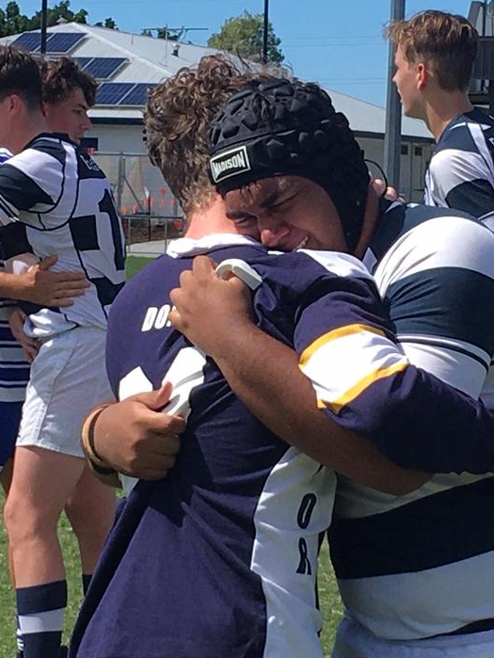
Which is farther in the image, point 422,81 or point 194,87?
point 422,81

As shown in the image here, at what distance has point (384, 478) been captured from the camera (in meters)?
1.88

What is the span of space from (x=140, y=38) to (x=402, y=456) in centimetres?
5778

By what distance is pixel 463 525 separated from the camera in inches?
79.0

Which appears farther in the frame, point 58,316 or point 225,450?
point 58,316

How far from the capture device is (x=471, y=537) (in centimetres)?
201

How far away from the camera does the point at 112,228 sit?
457cm

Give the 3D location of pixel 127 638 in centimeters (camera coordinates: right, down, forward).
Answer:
(-18, 47, 196)

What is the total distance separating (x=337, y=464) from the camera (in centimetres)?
187

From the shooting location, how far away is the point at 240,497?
1926mm

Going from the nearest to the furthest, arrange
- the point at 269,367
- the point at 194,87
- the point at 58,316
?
the point at 269,367 < the point at 194,87 < the point at 58,316

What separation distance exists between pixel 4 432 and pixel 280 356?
9.07 feet

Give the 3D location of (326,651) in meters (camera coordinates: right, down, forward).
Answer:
(0.29, 1.17, 4.65)

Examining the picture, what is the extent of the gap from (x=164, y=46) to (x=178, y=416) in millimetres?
56481

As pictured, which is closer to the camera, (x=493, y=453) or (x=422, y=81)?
(x=493, y=453)

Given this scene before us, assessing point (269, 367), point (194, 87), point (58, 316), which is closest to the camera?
point (269, 367)

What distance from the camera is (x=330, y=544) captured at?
2189mm

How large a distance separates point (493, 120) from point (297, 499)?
3273 millimetres

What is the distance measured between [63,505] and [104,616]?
2445 mm

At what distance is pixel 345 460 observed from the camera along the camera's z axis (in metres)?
1.86

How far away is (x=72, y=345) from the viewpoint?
438cm

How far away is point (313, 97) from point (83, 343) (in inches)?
97.9

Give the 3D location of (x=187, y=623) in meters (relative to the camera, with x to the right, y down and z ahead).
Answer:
(-0.09, 0.44, 1.92)
